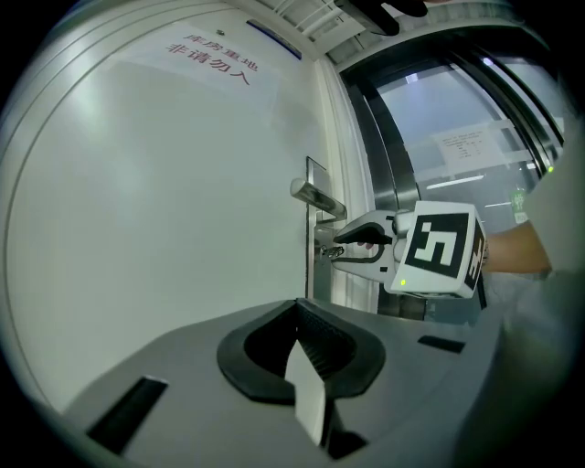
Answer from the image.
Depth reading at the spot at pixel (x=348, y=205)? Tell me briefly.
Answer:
Roughly 12 in.
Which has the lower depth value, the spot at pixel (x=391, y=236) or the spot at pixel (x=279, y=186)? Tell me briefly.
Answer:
The spot at pixel (x=391, y=236) is the nearer one.
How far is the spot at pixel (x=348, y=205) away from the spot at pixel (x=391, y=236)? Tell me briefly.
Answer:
Around 6 in.
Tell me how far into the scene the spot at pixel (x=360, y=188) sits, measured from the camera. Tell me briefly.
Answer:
Its depth is about 13 in.
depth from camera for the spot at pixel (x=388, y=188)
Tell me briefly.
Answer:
About 20 in from the camera.
